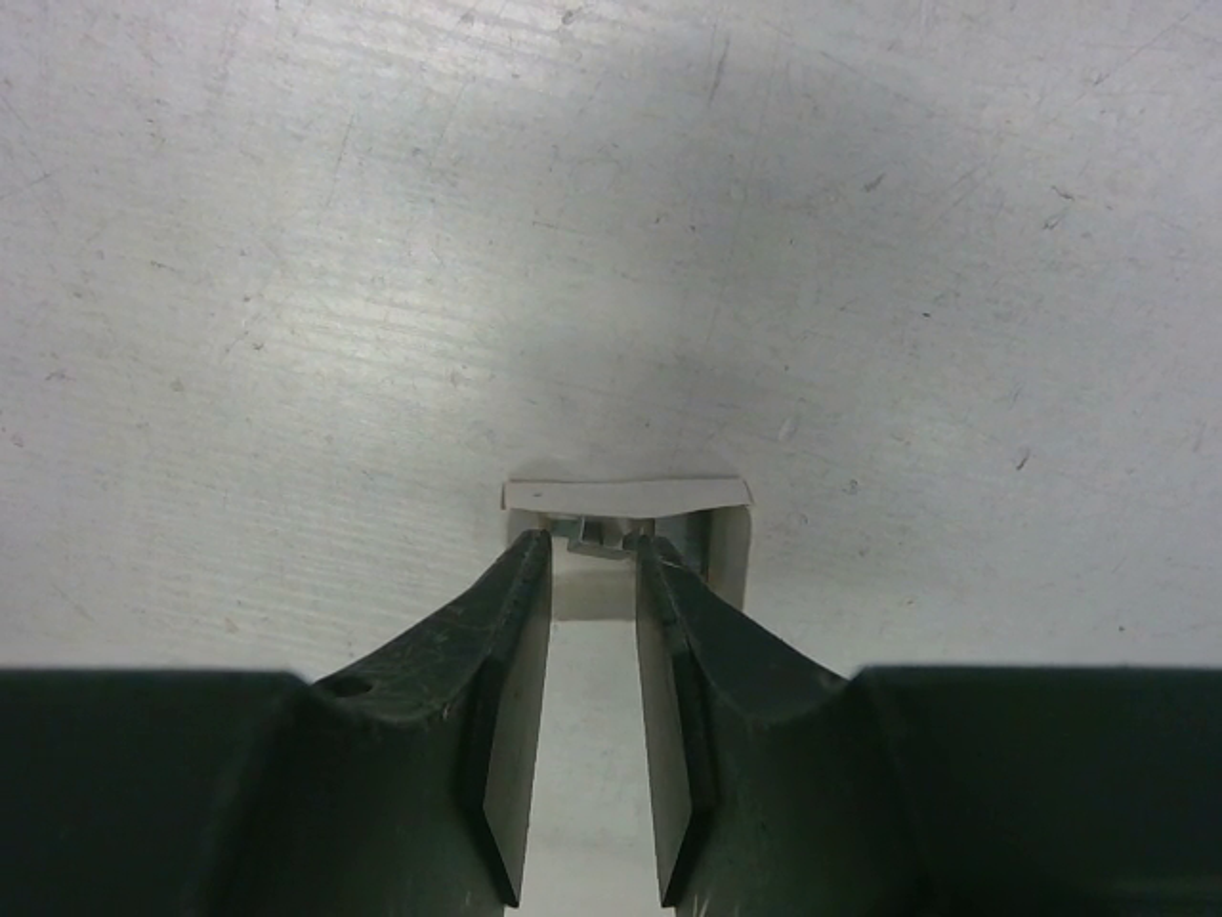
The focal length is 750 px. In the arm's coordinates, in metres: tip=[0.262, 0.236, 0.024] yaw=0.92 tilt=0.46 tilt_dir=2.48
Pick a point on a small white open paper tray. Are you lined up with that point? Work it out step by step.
Small white open paper tray: pixel (631, 493)
Where the gripper would land: (593, 506)
Offset right in the image ≈ 0.008 m
Offset up in the image ≈ 0.002 m
Image right, in the arm's axes = (cos(yaw), sin(yaw)) = (cos(0.92), sin(0.92)) = (0.606, 0.796)
Image up, in the arm's axes = (-sin(yaw), cos(yaw)) = (-0.796, 0.606)
Move = offset right * image right + offset up * image up = 0.008 * (0.606, 0.796) + 0.002 * (-0.796, 0.606) = (0.003, 0.008) m
Goal = tip + move = (0.262, 0.236) + (0.003, 0.008) = (0.265, 0.244) m
Length of the move = sqrt(0.003^2 + 0.008^2) = 0.009 m
Lined up (within 0.02 m)? 0.009 < 0.02, so yes
